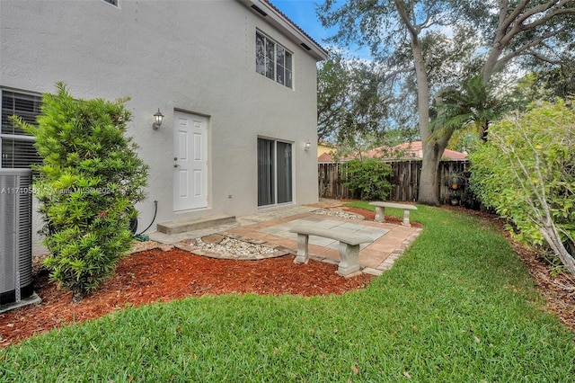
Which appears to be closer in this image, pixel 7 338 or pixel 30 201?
pixel 7 338

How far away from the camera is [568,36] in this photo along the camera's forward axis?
30.8 ft

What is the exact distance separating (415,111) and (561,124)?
1175 cm

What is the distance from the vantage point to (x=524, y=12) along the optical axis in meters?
9.00

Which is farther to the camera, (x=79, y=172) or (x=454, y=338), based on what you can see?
(x=79, y=172)

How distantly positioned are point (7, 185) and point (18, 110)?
2.14 metres

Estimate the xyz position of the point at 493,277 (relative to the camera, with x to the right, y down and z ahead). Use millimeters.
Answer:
(2522, 1049, 3248)

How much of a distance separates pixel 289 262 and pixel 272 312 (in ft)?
4.63

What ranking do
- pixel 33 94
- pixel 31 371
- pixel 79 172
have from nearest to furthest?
pixel 31 371 → pixel 79 172 → pixel 33 94

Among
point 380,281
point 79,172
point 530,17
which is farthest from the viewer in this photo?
point 530,17

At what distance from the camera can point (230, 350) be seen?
1.87 m

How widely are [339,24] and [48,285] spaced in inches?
497

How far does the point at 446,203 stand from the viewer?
10.4 m

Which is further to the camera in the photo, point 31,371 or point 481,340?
point 481,340

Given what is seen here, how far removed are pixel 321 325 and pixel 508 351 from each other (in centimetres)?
134

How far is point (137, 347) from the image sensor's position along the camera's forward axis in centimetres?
185

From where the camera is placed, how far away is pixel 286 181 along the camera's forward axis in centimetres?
916

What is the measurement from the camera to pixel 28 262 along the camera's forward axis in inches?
100

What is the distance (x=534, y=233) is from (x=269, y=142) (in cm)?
674

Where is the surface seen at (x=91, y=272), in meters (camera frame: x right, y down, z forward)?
(-1.89, 0.78, 2.56)

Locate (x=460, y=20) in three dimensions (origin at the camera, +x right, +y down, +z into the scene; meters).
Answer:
(6.87, -6.80, 10.55)

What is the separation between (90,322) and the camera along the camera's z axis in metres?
2.17

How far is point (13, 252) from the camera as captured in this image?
2.42m
